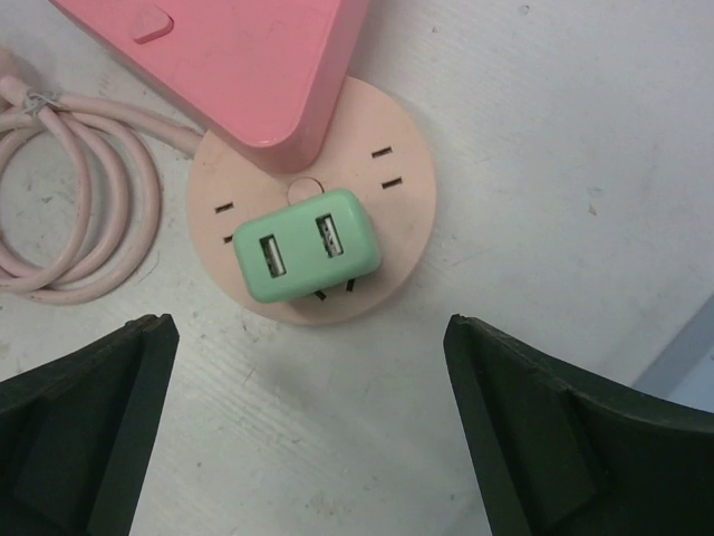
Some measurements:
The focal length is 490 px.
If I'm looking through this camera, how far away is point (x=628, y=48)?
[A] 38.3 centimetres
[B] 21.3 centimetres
[B]
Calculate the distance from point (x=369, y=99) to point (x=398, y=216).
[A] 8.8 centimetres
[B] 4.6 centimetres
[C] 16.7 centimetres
[B]
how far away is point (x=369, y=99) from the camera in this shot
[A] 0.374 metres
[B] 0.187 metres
[B]
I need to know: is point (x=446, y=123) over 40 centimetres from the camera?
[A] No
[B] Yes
[A]
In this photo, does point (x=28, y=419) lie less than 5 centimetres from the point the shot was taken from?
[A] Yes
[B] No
[B]
